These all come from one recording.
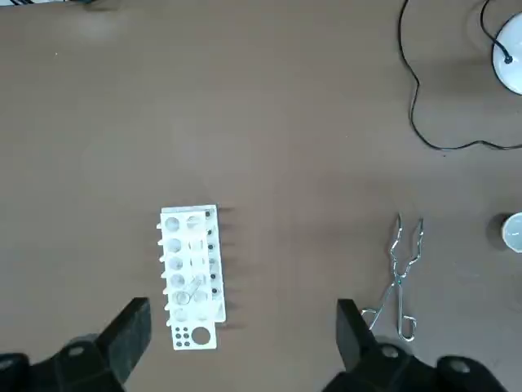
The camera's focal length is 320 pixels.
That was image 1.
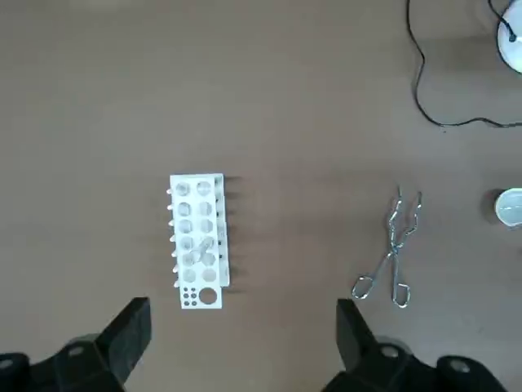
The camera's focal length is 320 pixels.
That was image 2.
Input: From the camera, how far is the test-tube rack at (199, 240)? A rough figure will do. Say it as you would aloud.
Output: fifty-two centimetres
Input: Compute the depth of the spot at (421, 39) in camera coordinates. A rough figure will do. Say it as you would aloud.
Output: fifty-five centimetres
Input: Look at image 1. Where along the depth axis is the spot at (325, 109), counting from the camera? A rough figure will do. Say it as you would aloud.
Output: fifty-five centimetres
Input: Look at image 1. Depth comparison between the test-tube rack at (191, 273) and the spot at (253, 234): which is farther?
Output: the spot at (253, 234)
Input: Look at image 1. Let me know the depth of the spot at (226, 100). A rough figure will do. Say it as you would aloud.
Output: fifty-six centimetres
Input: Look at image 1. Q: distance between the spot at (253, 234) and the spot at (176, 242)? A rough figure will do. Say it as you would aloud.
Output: fifteen centimetres
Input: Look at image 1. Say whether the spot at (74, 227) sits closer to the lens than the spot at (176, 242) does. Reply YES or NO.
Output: NO
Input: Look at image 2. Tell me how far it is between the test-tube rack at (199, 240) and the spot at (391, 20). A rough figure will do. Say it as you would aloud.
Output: fifty centimetres
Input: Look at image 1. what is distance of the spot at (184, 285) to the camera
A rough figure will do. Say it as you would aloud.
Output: fifty centimetres
